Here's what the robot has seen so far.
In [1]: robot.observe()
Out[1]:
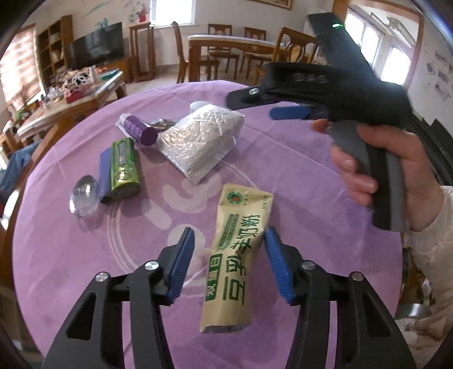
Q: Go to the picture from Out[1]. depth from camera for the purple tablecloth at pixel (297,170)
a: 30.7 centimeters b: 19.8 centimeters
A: b
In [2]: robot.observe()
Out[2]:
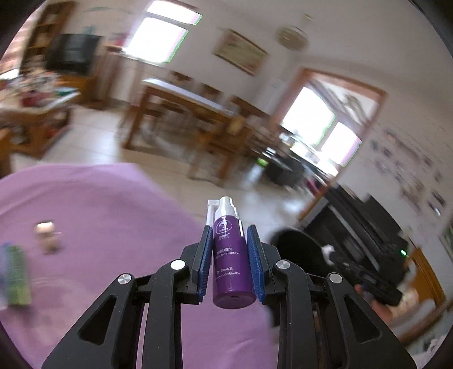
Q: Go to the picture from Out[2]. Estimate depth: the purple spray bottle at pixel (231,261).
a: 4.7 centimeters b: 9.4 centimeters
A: b
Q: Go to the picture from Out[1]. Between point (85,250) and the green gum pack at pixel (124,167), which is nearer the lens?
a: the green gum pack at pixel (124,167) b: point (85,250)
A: b
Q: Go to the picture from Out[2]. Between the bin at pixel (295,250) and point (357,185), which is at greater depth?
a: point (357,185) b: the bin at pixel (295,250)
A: a
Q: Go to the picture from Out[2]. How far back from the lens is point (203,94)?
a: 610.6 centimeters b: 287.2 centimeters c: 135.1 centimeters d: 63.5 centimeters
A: b
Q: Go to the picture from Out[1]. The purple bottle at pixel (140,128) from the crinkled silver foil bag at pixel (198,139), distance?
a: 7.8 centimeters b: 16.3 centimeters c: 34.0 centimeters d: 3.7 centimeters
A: a
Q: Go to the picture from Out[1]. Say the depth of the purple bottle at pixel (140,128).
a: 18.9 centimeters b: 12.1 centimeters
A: a
